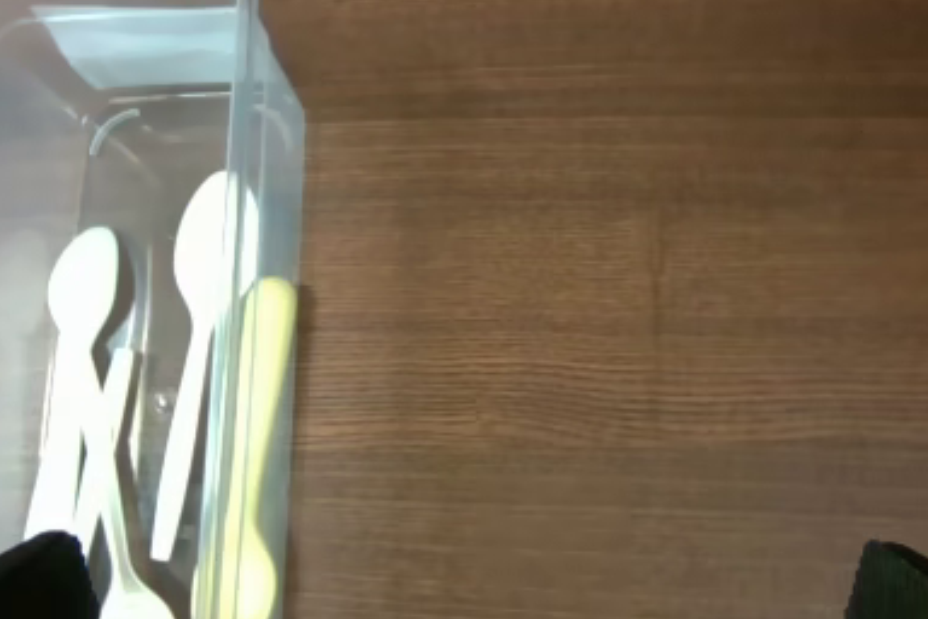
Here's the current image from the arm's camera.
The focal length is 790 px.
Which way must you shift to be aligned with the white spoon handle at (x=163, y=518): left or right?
left
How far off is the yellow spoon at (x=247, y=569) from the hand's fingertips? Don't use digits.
two hundred fifty-two millimetres
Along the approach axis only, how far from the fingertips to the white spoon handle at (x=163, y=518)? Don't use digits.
one hundred ninety-one millimetres
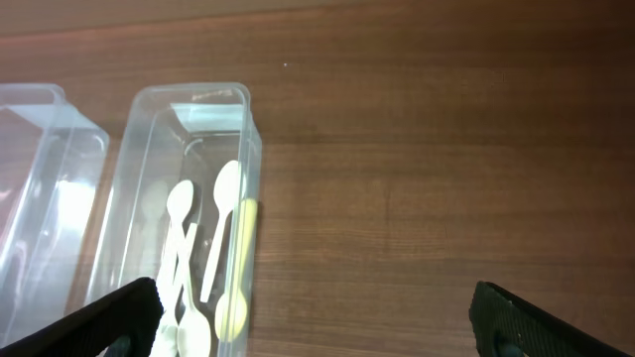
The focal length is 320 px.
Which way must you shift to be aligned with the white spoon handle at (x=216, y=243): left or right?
left
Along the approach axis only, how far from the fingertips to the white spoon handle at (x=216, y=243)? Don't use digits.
two hundred forty-seven millimetres
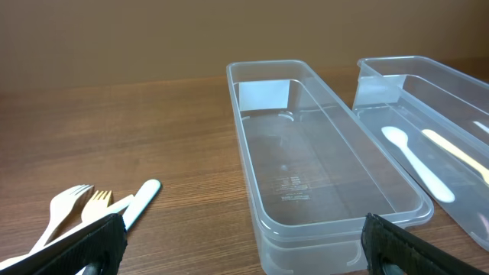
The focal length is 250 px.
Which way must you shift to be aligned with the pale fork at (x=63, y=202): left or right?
left
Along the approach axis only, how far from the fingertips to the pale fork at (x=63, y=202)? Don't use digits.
one hundred fifty-four millimetres
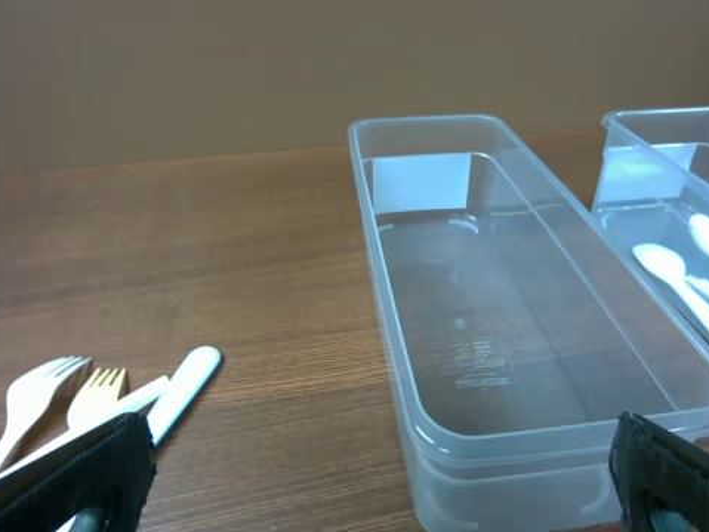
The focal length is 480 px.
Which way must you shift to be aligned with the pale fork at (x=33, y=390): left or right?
left
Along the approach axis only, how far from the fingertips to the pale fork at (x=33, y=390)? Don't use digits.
one hundred fifty-three millimetres
